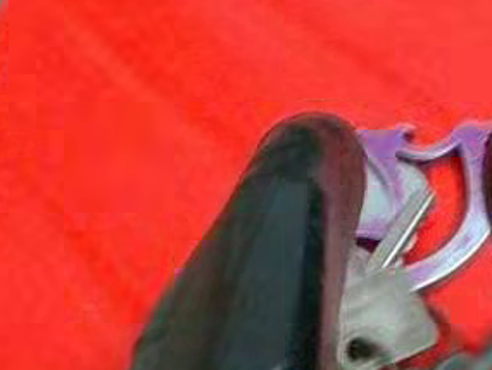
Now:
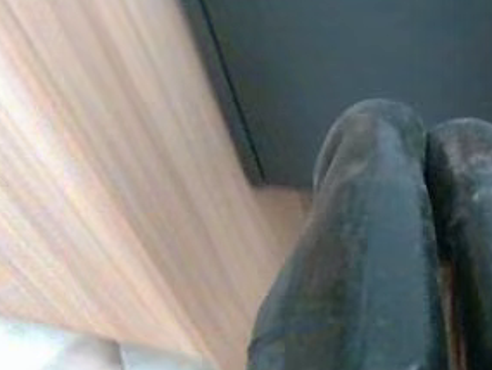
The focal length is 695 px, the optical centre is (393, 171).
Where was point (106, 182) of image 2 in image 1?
out of view
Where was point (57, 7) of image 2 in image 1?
out of view
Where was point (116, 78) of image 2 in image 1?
out of view
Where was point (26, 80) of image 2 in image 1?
out of view
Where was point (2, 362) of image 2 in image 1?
out of view
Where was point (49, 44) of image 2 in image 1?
out of view
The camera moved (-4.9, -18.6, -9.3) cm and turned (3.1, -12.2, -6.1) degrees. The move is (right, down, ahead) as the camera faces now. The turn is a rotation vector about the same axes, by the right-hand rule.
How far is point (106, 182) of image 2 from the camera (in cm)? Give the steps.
Same point in image 1: out of view, so can't triangulate
Depth: about 55.6 cm
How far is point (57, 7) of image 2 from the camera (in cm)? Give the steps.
Same point in image 1: out of view, so can't triangulate
Depth: about 47.8 cm
